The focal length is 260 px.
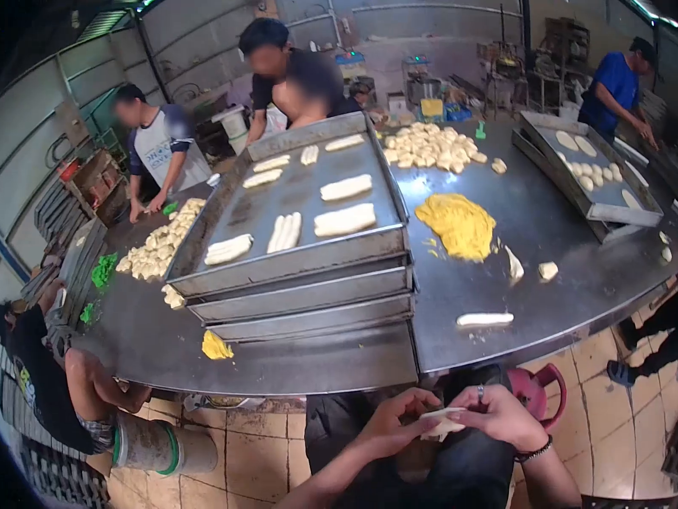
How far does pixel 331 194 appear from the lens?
499mm

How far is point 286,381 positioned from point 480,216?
588 millimetres

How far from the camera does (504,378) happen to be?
1.534 ft

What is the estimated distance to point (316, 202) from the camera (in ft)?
1.651

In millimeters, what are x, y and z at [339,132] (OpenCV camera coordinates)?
(-3, -385, 755)

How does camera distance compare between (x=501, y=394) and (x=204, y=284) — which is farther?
(x=204, y=284)

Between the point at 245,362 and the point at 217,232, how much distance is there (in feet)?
0.961

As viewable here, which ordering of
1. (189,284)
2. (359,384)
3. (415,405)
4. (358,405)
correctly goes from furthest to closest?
(358,405) → (359,384) → (189,284) → (415,405)

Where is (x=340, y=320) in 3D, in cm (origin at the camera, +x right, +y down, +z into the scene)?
(0.2, 11.1, 43.0)

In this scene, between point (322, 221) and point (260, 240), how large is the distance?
0.419ft

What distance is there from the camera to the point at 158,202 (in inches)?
43.19

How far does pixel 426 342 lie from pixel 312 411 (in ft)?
1.020

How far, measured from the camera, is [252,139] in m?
1.137

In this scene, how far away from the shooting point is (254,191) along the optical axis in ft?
2.080

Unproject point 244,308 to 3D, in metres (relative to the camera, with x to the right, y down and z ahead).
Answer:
(-0.161, 0.090, 0.413)

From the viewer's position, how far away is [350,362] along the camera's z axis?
46.4 cm

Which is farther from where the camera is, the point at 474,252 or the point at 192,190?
the point at 192,190

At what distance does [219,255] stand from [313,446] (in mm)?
432

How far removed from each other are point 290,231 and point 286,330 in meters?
0.175

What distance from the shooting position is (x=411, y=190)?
73.1cm

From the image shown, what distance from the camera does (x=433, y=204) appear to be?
63.5cm

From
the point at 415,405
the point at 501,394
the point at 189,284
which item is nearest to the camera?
the point at 501,394

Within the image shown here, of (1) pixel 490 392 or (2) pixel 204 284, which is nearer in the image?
(1) pixel 490 392
